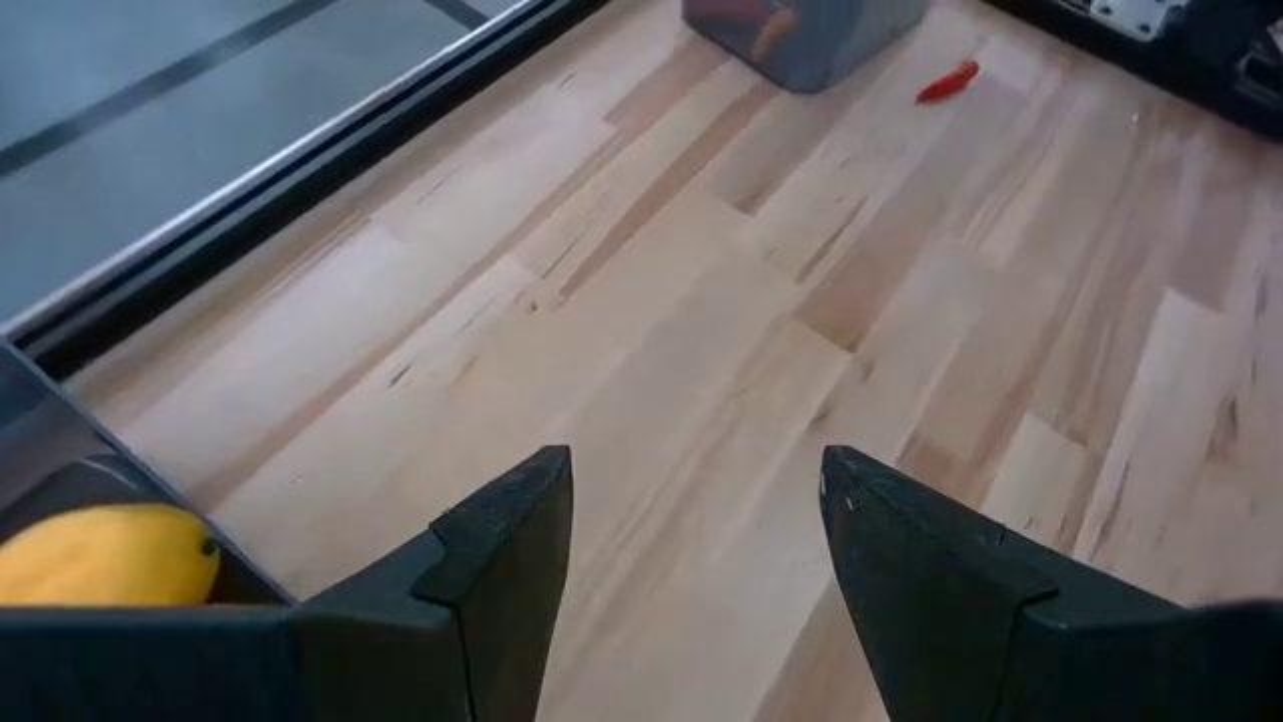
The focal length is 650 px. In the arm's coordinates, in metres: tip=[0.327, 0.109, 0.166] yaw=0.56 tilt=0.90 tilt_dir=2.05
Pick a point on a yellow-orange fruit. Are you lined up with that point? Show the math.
Yellow-orange fruit: at (101, 558)
Spot straight below the gripper: (629, 644)
Offset right in the picture ≈ -0.175 m
Offset up in the picture ≈ 0.014 m
Picture right, in the arm's axes = (cos(yaw), sin(yaw)) = (cos(0.56), sin(0.56)) = (0.847, 0.531)
Picture up, in the arm's axes = (-sin(yaw), cos(yaw)) = (-0.531, 0.847)
Move = offset right × picture right + offset up × picture up = -0.175 × (0.847, 0.531) + 0.014 × (-0.531, 0.847) = (-0.156, -0.081) m
Target = tip + move = (0.327, 0.109) + (-0.156, -0.081) = (0.171, 0.028) m
Length of the move = √((-0.156)² + (-0.081)²) = 0.176 m
Lined up (within 0.02 m)? 0.176 ≥ 0.02, so no
